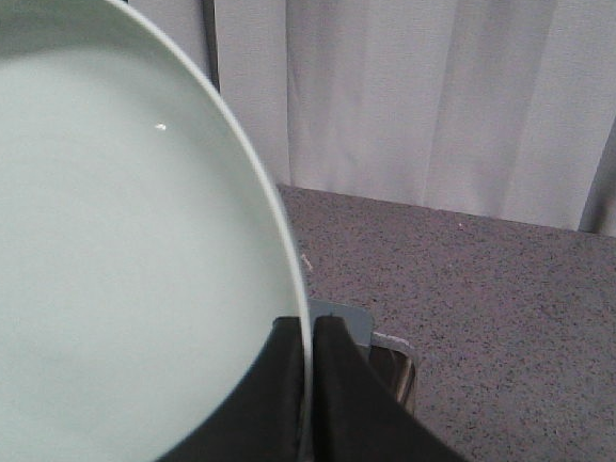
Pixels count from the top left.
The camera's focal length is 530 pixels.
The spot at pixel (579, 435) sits 35.9 centimeters from the camera.
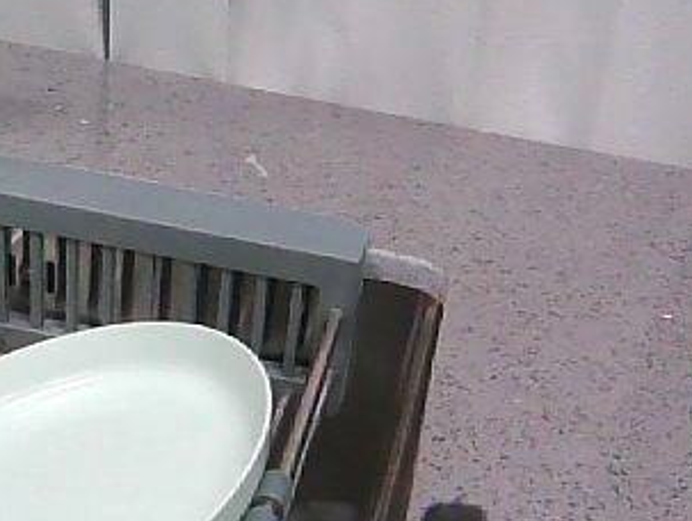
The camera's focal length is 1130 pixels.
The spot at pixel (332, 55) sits 67.0 centimeters from the camera.
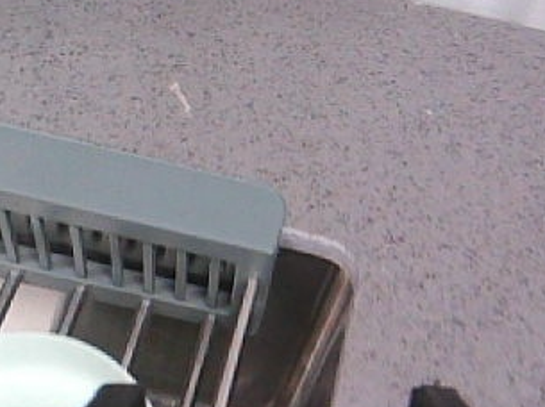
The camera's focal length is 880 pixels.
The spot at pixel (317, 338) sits 41.7 centimeters from the camera.
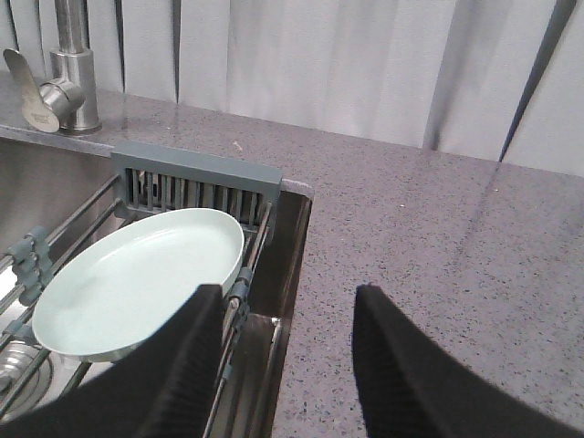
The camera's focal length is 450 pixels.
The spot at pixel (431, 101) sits 62.8 centimeters from the camera.
